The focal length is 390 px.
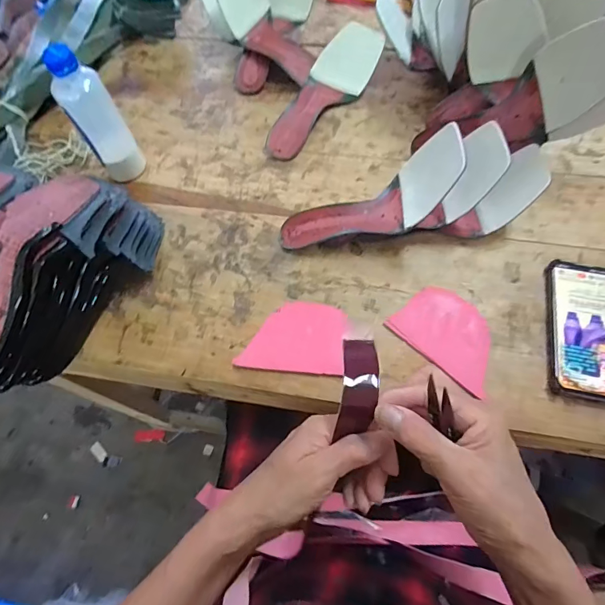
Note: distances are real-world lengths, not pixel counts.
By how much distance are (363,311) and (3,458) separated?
114.6 centimetres

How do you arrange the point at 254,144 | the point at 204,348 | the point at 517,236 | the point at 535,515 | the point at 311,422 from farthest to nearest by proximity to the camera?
the point at 254,144, the point at 517,236, the point at 204,348, the point at 311,422, the point at 535,515

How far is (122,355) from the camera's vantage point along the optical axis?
0.459m

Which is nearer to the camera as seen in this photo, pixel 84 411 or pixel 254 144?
pixel 254 144

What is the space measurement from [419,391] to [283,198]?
14.39 inches

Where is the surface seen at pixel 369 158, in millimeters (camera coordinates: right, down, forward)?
(99, -213, 583)

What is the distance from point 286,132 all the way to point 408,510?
1.797ft

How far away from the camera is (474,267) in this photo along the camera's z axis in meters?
0.492

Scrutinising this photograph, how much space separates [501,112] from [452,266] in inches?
7.96

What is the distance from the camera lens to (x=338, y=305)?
1.570 feet

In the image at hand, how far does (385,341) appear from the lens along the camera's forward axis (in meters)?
0.452

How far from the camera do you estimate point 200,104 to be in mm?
645

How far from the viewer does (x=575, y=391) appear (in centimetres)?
41.5

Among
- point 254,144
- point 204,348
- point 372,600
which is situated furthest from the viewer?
point 254,144

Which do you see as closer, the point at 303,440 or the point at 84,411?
the point at 303,440

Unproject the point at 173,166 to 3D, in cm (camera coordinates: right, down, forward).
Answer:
(-19.2, -20.3, 59.0)

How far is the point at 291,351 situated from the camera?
0.447 meters

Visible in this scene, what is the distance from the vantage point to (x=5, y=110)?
1.942 ft

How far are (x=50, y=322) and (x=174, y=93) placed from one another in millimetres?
444

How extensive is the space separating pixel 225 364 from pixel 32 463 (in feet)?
3.129

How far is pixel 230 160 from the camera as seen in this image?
1.940ft

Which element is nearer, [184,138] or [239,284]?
[239,284]

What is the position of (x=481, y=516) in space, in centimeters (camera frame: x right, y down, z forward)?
(10.6, 12.7, 23.4)
